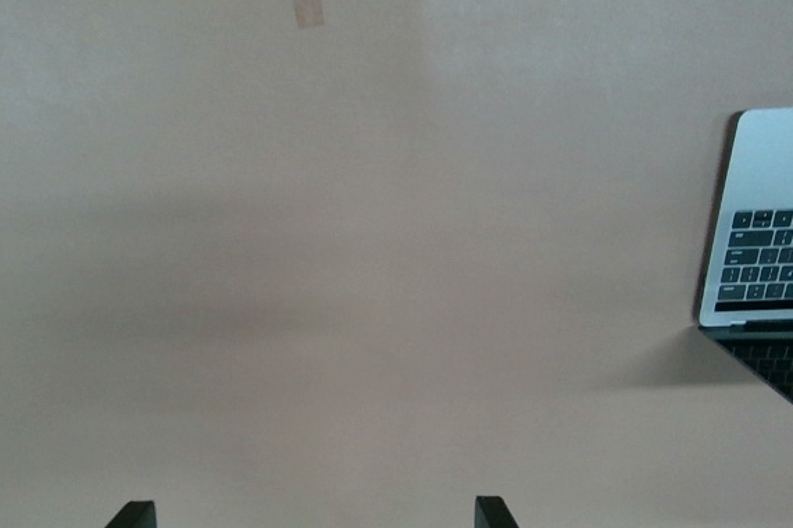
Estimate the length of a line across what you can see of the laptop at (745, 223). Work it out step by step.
Real size ≈ 22.8 cm
Edge pixels: (745, 111), (745, 364)
Size in pixels = 364 - 111 = 253 px
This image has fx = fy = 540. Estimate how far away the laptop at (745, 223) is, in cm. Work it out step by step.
Depth = focal length * real size / size in pixels = 540 * 22.8 / 253 = 48.7 cm
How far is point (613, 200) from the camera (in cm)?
50.8
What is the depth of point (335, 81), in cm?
47.5
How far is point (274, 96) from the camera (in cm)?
48.1
